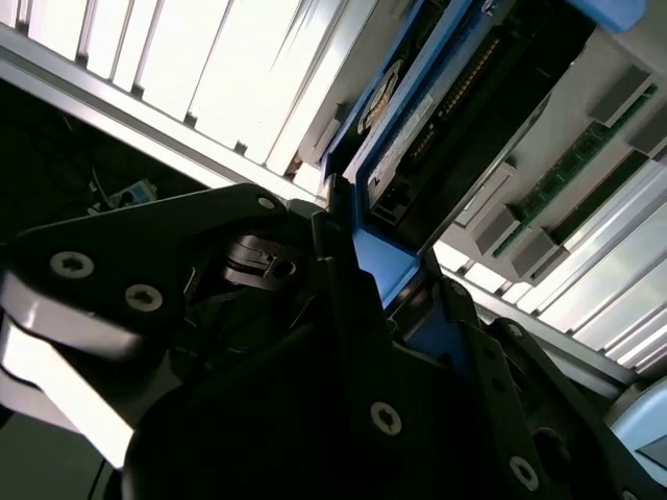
Give me the range from the camera to the spot at (76, 193). Report lengths in millimeters.
1258 millimetres
what is distance of the spot at (276, 239) to the camera
Report lengths in millimeters.
109 millimetres
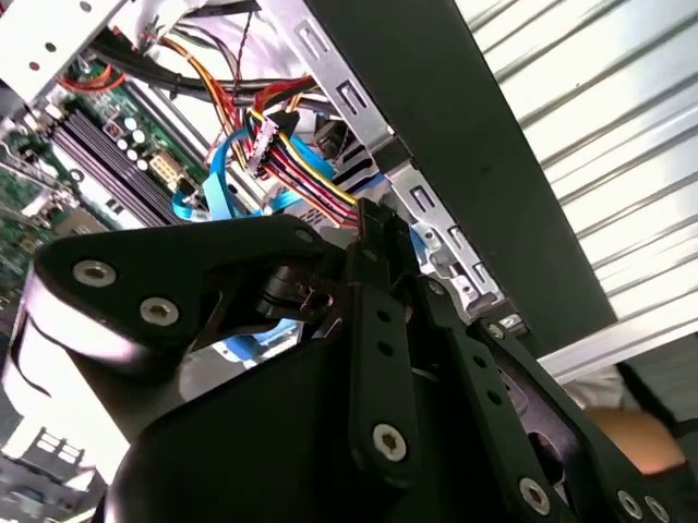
Give me the range from the camera to the spot at (24, 125). Report lengths in millimeters.
294 millimetres
what is distance of the spot at (570, 476) to the camera
Report lengths in millimeters.
90 millimetres
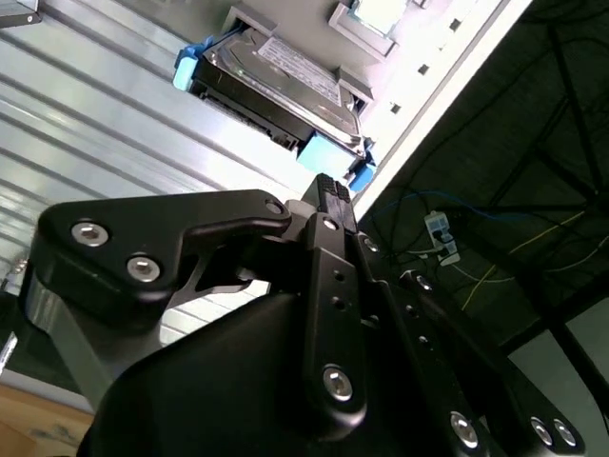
Give me the range from the camera to the spot at (109, 334). Report lengths in millimeters.
70 millimetres
what is distance of the spot at (147, 54) to the camera
Report lengths in millimeters.
330 millimetres
